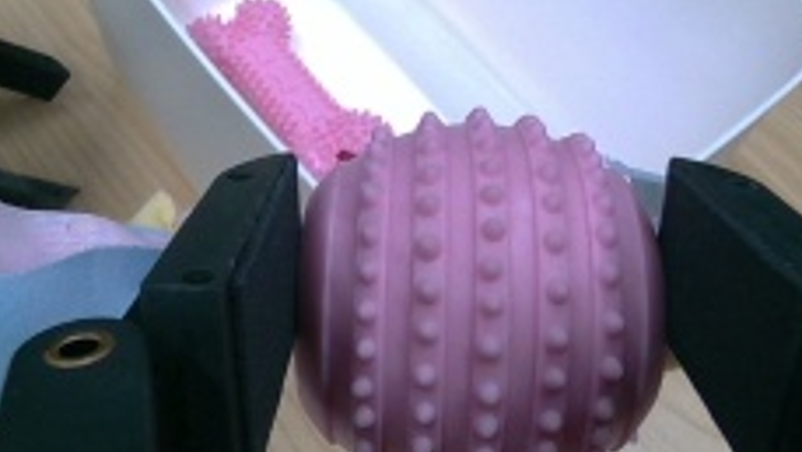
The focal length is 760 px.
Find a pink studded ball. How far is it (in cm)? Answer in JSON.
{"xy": [481, 303], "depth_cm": 8.9}
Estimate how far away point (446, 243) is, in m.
0.092
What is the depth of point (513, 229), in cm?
9.3
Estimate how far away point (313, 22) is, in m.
0.413
